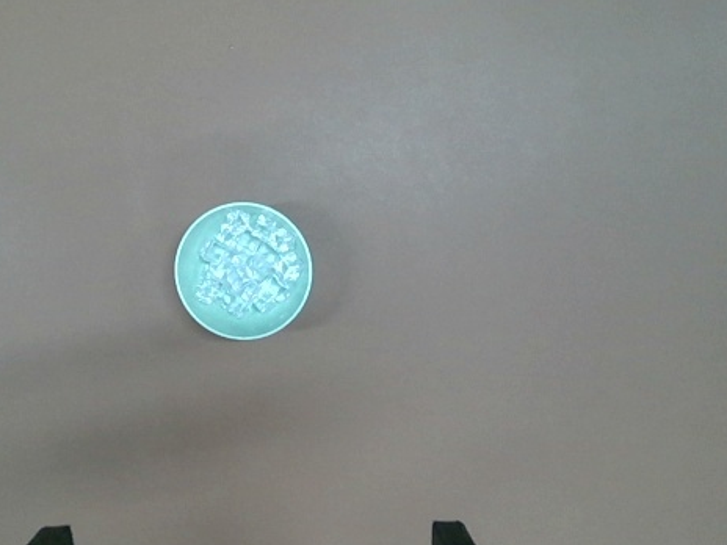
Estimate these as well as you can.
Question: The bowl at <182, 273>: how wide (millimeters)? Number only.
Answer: 136

